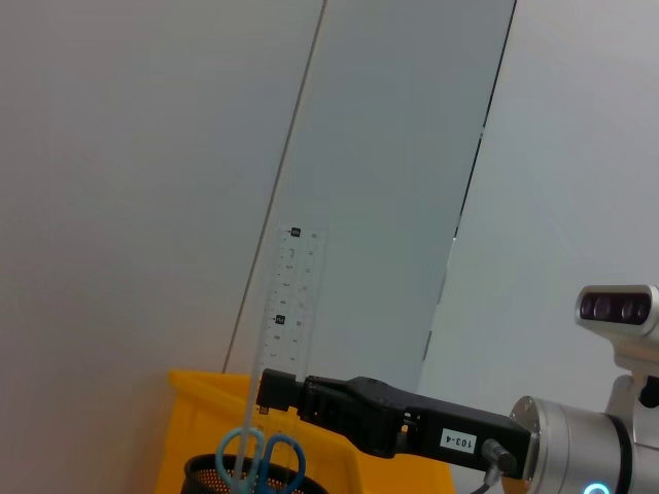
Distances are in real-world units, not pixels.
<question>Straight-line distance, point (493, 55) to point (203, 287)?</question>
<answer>24 inches</answer>
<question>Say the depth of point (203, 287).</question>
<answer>21 inches</answer>
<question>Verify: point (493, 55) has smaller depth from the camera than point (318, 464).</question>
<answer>nope</answer>
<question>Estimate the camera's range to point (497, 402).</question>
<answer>34 inches</answer>
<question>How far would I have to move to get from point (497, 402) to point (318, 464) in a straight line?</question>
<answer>20 inches</answer>
